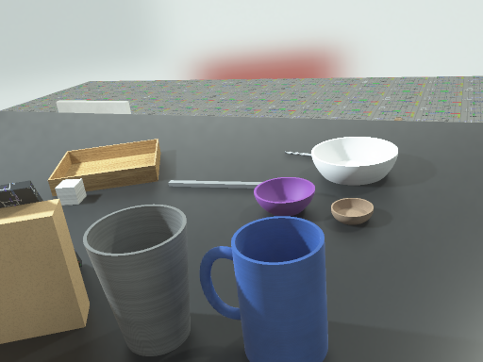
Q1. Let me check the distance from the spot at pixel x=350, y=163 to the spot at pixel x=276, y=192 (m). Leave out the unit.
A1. 0.162

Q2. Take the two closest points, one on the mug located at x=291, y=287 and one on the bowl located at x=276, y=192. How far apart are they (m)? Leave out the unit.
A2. 0.178

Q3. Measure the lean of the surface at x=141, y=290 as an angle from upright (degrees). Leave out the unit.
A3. 7

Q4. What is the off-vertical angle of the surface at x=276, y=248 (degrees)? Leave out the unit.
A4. 0

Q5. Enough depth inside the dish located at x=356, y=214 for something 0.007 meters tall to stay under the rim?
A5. Yes.

